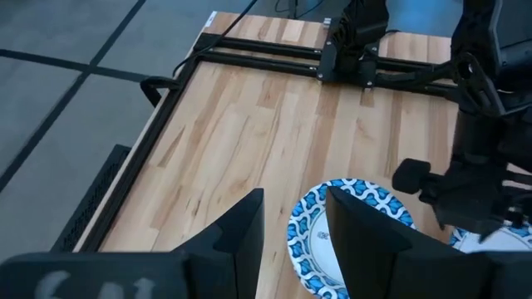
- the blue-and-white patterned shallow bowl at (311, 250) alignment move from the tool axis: Right: 0.055 m, down: 0.230 m.
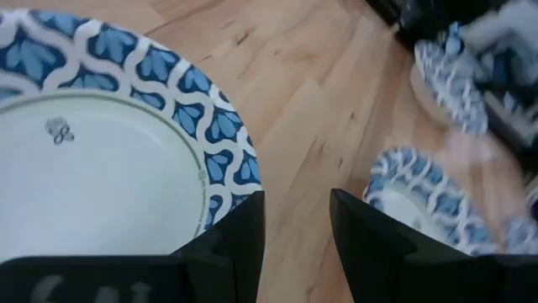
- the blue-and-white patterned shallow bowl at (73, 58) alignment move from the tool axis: Left: 0.126 m, up: 0.054 m.
